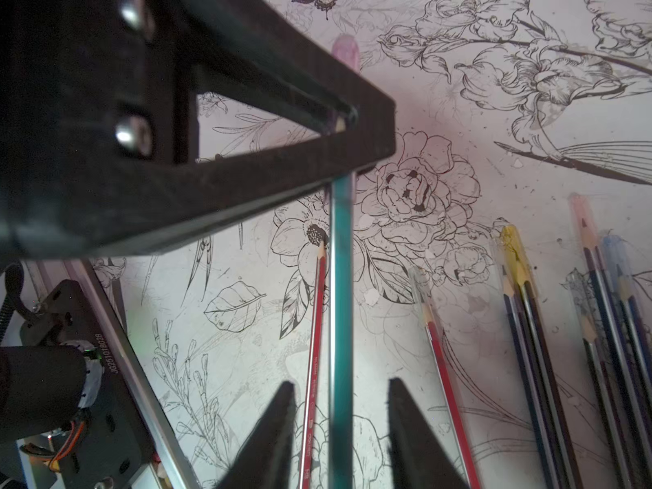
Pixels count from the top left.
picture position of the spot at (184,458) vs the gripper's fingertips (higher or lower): Lower
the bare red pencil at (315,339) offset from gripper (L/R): Left 2 centimetres
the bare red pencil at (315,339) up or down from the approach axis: Down
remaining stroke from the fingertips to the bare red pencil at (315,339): 9 centimetres
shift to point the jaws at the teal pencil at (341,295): Left 0 centimetres, up 3 centimetres
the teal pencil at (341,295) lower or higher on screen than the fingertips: Higher
